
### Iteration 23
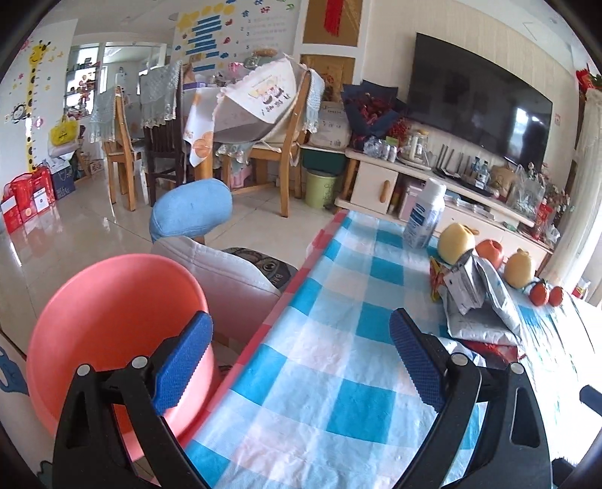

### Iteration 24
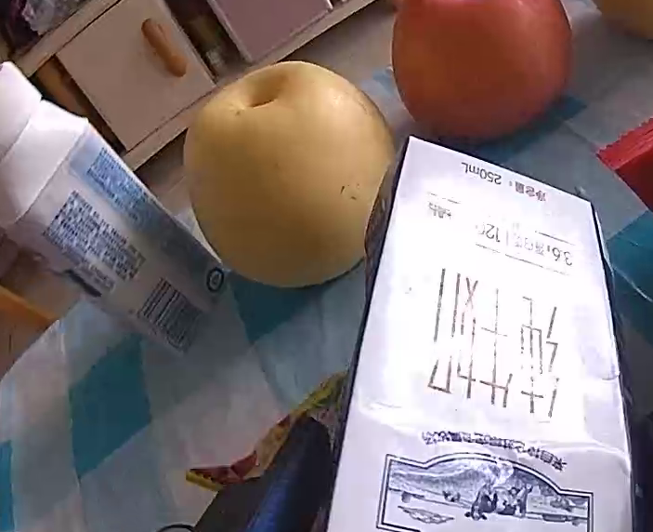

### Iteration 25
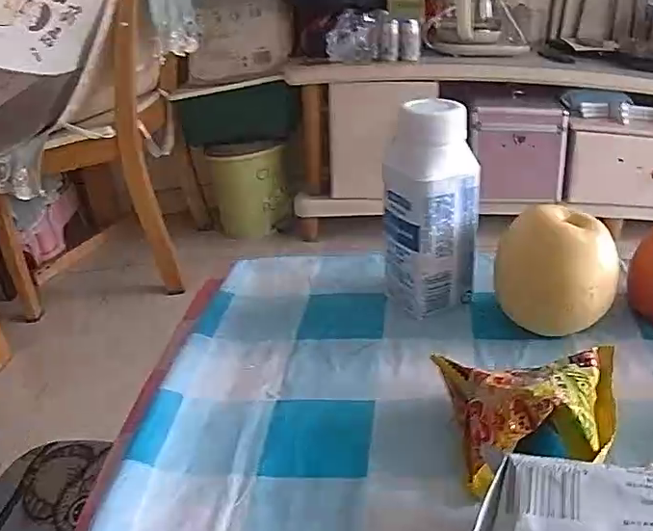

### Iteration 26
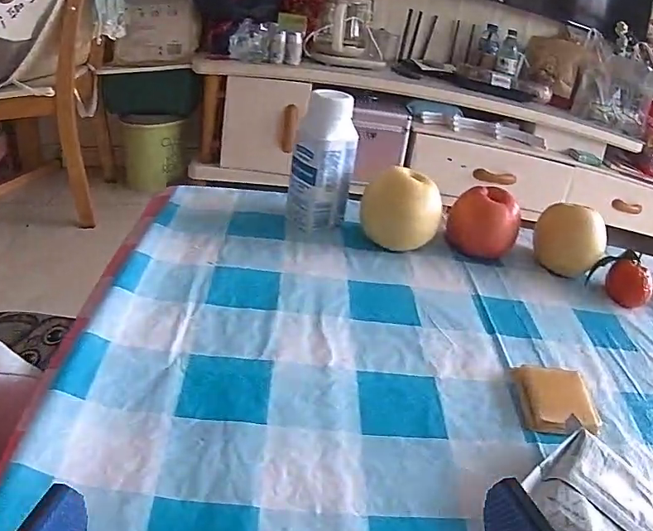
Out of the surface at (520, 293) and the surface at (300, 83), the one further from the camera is the surface at (300, 83).
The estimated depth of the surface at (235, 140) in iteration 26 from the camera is 1471 millimetres.
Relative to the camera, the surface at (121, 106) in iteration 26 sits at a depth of 1466 millimetres.
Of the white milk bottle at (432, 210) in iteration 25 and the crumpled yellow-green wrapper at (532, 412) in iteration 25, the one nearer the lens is the crumpled yellow-green wrapper.
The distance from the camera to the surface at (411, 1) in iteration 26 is 1543 millimetres.
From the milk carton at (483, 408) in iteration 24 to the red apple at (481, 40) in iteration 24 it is 140 millimetres.
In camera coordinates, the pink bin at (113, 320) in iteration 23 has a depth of 214 millimetres.
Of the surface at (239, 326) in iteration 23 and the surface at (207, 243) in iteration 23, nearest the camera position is the surface at (239, 326) in iteration 23.
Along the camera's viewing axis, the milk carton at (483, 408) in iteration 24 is 95 millimetres out.
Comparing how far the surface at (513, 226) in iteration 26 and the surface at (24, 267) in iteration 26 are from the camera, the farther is the surface at (24, 267) in iteration 26.
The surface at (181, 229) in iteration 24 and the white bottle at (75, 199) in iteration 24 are 52 millimetres apart.
